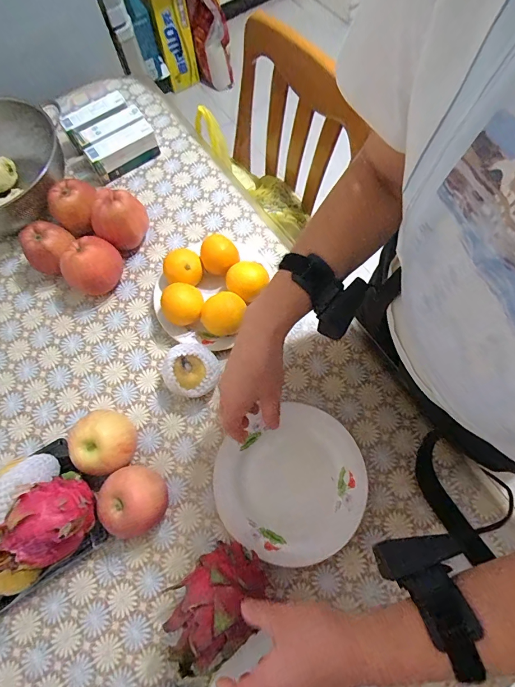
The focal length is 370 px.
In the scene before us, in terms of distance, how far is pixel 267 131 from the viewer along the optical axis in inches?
38.02

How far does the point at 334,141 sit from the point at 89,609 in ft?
3.057

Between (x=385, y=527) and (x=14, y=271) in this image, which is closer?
(x=385, y=527)

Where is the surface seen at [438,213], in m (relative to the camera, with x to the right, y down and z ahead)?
(0.124, -0.088, 0.252)

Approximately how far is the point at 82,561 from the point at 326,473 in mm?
350

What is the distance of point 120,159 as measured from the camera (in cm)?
70.4

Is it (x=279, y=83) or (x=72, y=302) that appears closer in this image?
(x=72, y=302)

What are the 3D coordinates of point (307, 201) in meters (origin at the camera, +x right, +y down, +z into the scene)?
(0.131, -0.370, 0.963)

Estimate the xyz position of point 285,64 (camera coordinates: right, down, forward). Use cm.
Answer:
(6.5, -64.2, 85.1)

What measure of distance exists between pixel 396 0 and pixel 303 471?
490 millimetres

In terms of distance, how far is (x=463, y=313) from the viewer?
0.860 feet

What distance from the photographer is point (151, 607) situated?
47.5 cm

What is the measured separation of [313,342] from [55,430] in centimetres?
42.1

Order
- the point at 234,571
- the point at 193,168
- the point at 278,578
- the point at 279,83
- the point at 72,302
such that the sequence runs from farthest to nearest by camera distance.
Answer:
1. the point at 279,83
2. the point at 193,168
3. the point at 72,302
4. the point at 278,578
5. the point at 234,571

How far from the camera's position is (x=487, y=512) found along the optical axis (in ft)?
1.598

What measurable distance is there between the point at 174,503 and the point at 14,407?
0.297 meters

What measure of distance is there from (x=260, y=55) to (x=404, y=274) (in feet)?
2.522

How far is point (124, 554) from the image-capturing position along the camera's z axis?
49.9 centimetres

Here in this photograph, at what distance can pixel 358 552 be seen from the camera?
48.8 centimetres

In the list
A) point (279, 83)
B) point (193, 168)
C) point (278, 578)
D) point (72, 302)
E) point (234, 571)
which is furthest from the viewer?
point (279, 83)

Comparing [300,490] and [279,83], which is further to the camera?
[279,83]

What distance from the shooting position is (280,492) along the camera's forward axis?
510mm

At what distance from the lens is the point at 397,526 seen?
494 millimetres
